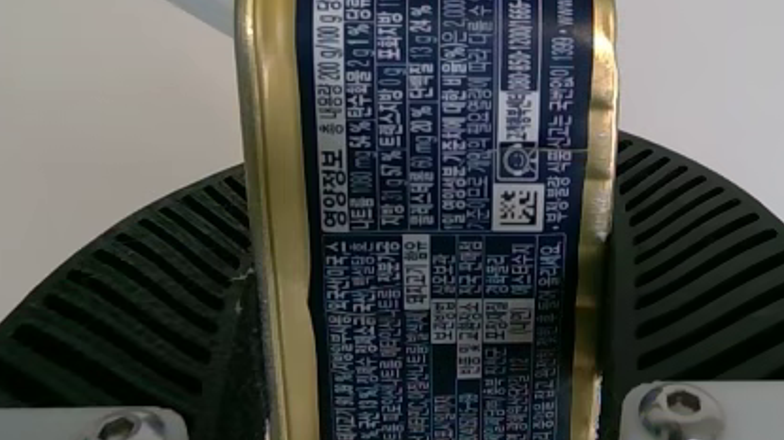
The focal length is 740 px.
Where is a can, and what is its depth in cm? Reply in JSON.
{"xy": [431, 74], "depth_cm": 9.4}
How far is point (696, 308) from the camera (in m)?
0.092
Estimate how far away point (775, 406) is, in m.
0.069
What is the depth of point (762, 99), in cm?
59.3
